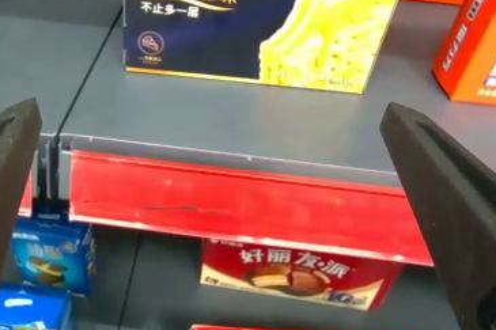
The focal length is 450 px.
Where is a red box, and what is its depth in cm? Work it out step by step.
Position in the image: (318, 277)
Edge pixels: (202, 262), (391, 287)
Apparent span = sqrt((391 - 202)**2 + (287 - 262)**2) = 191 px
Actual span ~ 26.7 cm
Depth = focal length * actual span / apparent span = 450 * 26.7 / 191 = 62.9 cm
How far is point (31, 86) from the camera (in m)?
0.301
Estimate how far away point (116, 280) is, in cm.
67.0
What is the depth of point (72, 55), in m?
0.337
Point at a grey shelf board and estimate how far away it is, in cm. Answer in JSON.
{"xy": [295, 131], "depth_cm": 28.1}
